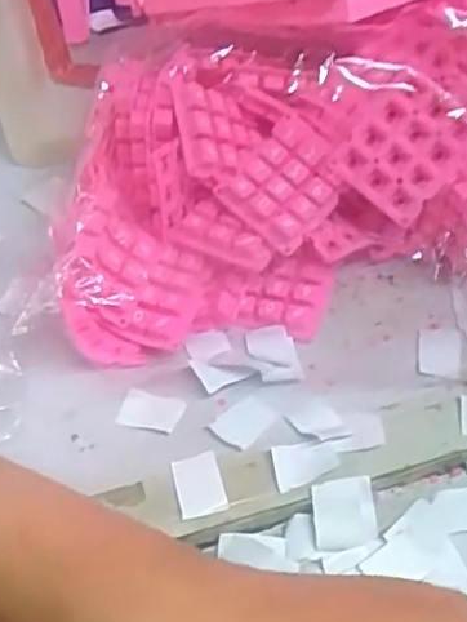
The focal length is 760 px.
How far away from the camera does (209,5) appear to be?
41.2 centimetres

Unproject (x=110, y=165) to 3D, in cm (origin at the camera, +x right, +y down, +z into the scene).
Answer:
(-6.3, -7.4, 39.4)

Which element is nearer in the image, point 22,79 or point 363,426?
point 363,426

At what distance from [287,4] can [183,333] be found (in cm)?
17.5

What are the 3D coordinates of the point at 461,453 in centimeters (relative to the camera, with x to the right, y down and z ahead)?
(10.5, 6.6, 34.8)

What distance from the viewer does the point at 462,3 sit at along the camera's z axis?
1.408ft

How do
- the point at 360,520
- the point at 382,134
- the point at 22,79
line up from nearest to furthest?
the point at 360,520 → the point at 382,134 → the point at 22,79

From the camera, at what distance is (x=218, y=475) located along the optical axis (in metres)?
0.34

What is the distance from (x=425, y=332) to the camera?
387mm

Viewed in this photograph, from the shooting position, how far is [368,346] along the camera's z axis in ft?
1.26

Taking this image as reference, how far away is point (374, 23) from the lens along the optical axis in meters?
0.41

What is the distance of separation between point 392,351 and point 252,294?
77 millimetres

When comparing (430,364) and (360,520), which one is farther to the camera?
(430,364)

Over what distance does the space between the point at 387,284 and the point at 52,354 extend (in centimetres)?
18.1

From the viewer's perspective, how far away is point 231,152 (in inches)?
15.21

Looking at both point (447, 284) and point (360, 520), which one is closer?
point (360, 520)

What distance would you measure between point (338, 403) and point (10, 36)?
0.31m

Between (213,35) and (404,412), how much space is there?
21.9 centimetres

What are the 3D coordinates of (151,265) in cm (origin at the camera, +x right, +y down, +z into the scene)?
(-4.1, -2.3, 37.9)

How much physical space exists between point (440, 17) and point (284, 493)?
10.73 inches

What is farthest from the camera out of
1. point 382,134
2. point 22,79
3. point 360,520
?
point 22,79

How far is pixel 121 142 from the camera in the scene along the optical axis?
38.8cm

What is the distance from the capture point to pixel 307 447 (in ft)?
1.13
